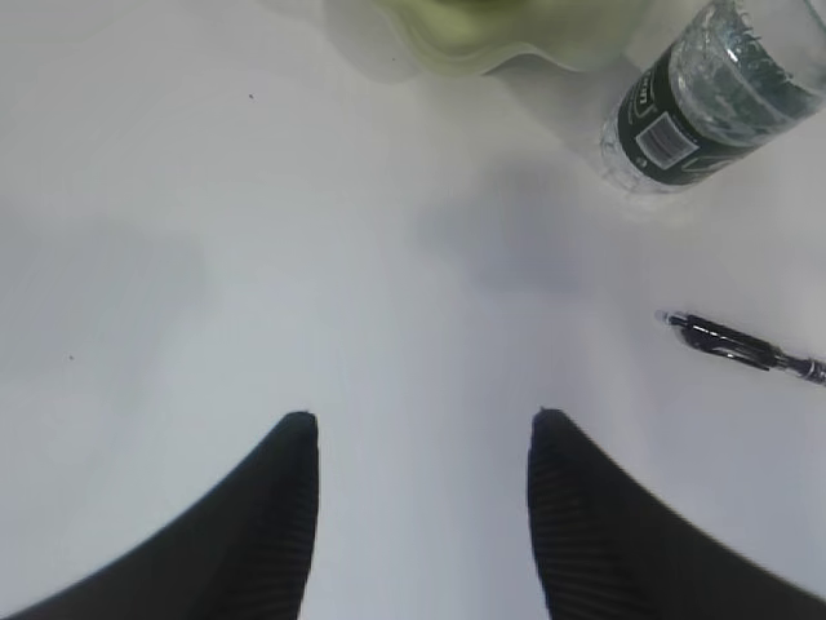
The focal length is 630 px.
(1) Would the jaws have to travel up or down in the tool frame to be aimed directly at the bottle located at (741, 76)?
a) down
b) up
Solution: b)
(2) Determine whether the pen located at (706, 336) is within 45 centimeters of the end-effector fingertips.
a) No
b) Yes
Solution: b)
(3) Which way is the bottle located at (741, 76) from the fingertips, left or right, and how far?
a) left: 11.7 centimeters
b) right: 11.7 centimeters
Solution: b)
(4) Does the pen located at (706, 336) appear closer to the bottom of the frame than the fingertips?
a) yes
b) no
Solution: b)
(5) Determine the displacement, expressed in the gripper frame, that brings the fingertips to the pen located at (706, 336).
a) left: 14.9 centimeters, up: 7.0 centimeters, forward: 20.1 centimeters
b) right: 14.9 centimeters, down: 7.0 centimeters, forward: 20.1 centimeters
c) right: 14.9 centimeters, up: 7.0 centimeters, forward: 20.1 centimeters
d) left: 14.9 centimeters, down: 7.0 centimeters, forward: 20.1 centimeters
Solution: b)
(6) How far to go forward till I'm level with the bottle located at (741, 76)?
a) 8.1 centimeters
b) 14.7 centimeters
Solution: b)
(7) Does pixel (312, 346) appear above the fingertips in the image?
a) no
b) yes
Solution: b)
